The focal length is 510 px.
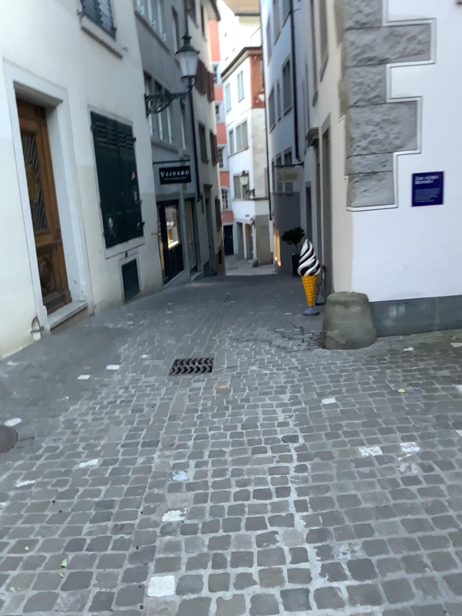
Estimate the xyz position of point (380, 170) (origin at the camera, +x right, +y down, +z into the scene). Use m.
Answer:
(1.30, -1.13, 4.43)

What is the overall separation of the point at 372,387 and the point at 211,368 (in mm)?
1404

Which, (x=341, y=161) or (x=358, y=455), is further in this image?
(x=341, y=161)

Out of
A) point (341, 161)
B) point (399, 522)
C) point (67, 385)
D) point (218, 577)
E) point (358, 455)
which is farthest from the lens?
point (341, 161)

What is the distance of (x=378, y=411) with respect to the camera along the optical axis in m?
3.05

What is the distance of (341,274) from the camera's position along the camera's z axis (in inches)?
184

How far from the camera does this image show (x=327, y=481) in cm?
234

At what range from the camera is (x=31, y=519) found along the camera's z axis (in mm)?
2254

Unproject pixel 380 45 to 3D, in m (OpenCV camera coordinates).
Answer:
(1.23, -2.10, 4.19)

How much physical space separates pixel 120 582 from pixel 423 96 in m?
4.18

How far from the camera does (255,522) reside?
210 centimetres

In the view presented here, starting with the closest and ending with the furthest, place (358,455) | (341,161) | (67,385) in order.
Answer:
(358,455) → (67,385) → (341,161)

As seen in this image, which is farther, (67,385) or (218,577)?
(67,385)

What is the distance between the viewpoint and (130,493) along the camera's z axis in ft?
7.92

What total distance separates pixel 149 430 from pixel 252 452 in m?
0.74

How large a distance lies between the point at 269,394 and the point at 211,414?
466mm

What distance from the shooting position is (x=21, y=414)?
3508 millimetres

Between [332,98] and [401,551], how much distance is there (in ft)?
12.7

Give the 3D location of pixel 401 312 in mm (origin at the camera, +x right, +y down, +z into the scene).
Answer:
(1563, 105, 4641)

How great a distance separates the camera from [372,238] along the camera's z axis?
453 cm

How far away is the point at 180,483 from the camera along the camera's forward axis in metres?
2.46

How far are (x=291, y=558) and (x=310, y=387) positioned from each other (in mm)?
1796

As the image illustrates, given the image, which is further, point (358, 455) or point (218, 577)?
point (358, 455)
